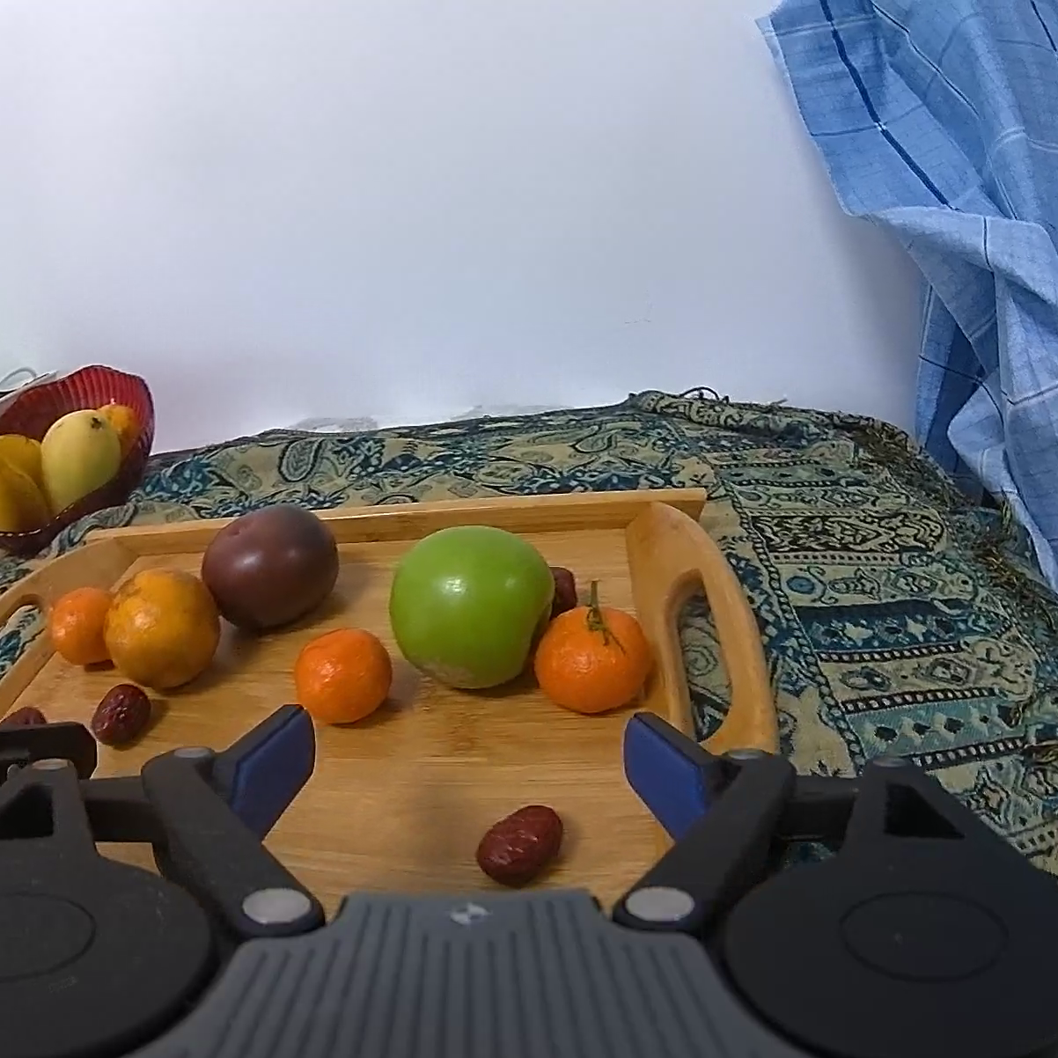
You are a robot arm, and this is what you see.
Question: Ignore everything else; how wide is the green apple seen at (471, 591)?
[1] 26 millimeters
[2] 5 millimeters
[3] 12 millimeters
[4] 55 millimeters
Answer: 4

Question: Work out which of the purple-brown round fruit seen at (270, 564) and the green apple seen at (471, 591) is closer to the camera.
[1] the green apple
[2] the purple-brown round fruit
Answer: 1

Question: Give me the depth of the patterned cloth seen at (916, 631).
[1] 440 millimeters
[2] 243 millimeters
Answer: 2

